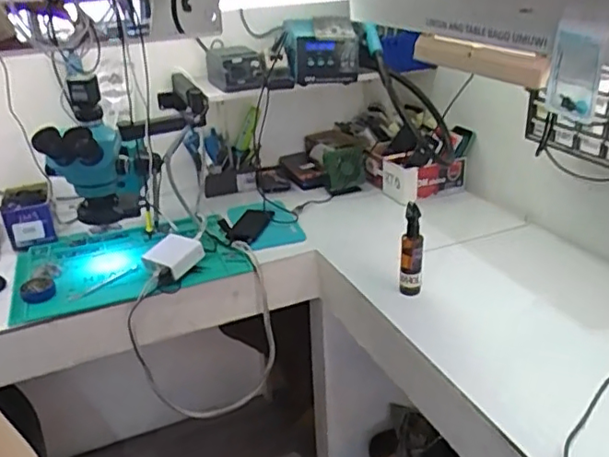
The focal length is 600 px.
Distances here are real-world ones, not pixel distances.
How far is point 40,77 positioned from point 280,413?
1070 mm

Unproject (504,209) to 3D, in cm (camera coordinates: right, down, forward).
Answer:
(46.3, -4.4, 137.9)

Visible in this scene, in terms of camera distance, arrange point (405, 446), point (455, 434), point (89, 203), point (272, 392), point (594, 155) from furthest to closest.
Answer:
point (272, 392), point (405, 446), point (89, 203), point (594, 155), point (455, 434)

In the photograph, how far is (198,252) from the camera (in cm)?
112.6

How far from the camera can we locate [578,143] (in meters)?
1.001

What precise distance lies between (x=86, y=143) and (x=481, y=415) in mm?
707

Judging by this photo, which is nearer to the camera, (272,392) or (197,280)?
(197,280)

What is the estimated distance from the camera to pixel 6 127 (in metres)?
1.141

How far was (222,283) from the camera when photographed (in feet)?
3.789

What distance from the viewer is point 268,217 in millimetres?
1286

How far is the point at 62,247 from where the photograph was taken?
1.220m

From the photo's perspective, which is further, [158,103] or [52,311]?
[158,103]

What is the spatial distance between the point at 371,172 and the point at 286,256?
318 millimetres

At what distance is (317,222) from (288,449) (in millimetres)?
718

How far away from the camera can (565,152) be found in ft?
3.304

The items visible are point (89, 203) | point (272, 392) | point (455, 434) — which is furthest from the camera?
point (272, 392)

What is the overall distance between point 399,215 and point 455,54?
0.540 m

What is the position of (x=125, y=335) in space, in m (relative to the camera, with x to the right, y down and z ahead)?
(-0.315, 0.189, 1.051)

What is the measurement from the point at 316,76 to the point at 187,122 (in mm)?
270

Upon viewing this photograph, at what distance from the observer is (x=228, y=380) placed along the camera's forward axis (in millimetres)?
1717

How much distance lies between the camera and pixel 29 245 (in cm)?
120.0

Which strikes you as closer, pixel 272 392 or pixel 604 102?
pixel 604 102

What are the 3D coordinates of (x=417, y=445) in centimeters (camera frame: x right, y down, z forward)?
(27.4, 52.5, 144.2)
